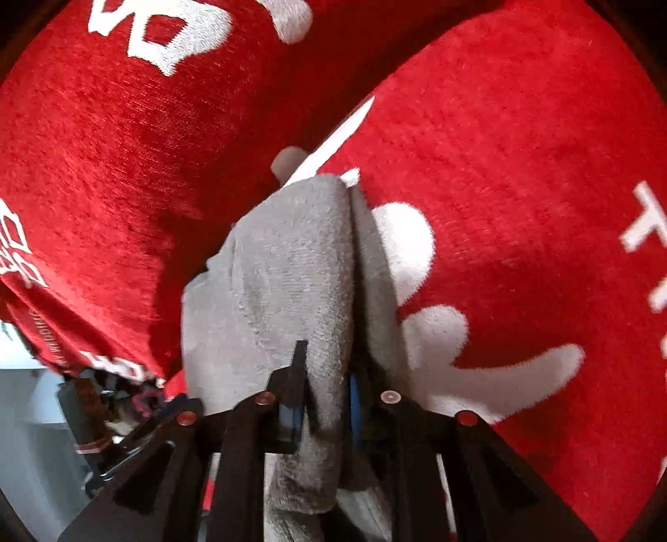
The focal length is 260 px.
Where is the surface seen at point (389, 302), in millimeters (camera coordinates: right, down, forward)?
(30, 10, 121)

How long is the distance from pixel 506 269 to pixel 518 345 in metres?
0.032

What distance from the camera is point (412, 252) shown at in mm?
121

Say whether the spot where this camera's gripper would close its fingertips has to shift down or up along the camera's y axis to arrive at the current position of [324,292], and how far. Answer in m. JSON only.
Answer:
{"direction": "up", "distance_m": 0.032}

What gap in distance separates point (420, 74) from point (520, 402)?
0.190 meters

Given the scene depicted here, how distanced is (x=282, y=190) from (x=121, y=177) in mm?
120

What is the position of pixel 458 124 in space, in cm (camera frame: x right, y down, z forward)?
(6.9, -8.4, 10.4)

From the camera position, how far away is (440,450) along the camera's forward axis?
0.206 feet

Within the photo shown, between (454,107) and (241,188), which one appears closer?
(454,107)

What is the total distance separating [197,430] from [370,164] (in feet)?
0.521

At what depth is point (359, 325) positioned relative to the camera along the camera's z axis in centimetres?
11.9

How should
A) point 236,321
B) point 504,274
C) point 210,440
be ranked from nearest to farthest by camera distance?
point 210,440 < point 504,274 < point 236,321

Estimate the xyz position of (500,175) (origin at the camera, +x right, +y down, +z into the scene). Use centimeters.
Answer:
(7.9, -5.0, 9.2)

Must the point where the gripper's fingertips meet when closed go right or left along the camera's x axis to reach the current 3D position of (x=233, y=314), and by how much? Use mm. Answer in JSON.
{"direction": "left", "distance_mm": 63}

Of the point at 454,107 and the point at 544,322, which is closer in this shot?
the point at 544,322

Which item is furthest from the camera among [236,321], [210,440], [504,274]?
[236,321]

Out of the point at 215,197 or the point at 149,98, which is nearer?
the point at 149,98

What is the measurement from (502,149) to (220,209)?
0.199 meters

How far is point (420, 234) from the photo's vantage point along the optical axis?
0.391 ft

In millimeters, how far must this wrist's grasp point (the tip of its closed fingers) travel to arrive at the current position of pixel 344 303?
38

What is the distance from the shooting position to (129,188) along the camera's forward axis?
13.5 cm

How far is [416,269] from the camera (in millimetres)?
119

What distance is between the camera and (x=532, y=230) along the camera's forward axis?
0.081 metres

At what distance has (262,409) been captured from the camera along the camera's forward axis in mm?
72

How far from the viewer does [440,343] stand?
0.106 m

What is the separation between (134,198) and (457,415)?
0.738 feet

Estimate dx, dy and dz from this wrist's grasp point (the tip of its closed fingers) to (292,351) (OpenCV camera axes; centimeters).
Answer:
(-1.7, -0.6, -1.6)
